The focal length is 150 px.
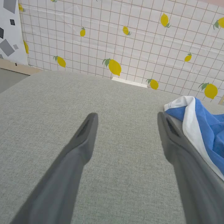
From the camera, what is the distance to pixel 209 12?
0.64 m

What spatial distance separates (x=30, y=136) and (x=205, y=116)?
285 millimetres

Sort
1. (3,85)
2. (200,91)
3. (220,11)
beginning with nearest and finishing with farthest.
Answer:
1. (220,11)
2. (200,91)
3. (3,85)

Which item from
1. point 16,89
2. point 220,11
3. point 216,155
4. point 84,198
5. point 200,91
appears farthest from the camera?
point 200,91

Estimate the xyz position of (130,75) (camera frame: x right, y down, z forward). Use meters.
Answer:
(0.108, -0.223, 0.900)

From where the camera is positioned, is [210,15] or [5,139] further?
[210,15]

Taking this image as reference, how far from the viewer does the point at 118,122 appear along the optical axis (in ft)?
0.89

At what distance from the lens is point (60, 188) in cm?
6.4

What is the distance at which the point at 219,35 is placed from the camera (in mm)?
682

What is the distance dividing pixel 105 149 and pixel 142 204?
8.3cm

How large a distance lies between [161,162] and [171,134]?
0.480ft

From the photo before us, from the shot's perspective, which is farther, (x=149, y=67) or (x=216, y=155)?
(x=149, y=67)

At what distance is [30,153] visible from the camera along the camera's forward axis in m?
0.21

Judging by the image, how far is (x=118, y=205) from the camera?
16.7cm

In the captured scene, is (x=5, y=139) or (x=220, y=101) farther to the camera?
(x=220, y=101)

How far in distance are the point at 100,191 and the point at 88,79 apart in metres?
0.29

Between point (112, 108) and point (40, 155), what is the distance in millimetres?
150

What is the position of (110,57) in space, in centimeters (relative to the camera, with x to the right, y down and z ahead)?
(-0.9, -31.5, 86.4)

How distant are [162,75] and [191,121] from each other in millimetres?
665

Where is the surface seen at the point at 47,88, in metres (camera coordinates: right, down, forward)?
(-0.145, -0.053, 0.348)

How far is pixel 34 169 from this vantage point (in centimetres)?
19.1

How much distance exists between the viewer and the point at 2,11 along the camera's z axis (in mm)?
832

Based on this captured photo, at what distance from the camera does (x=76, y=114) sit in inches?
10.96
